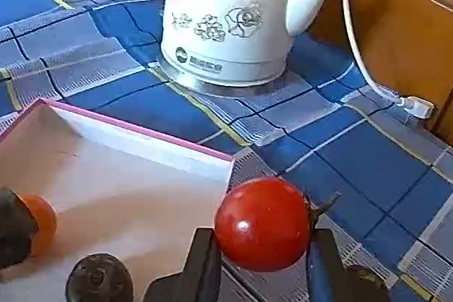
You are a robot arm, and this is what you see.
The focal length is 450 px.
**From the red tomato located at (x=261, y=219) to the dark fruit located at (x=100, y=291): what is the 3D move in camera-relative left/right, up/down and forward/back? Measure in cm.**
9.7 to the left, then 7.8 down, then 13.3 forward

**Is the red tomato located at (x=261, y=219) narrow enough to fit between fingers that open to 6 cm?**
yes

